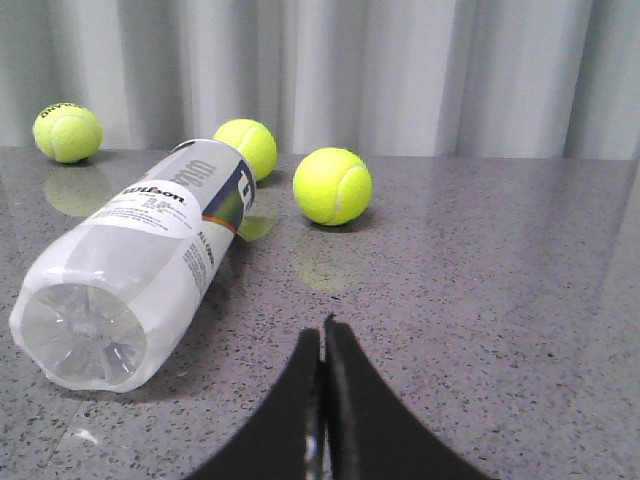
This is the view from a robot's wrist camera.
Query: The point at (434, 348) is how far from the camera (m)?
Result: 0.274
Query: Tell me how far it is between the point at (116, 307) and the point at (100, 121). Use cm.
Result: 49.1
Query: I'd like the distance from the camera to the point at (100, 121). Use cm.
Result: 62.8
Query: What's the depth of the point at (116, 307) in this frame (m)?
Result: 0.208
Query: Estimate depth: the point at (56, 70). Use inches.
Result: 24.3
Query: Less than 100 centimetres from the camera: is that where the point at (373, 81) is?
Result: yep
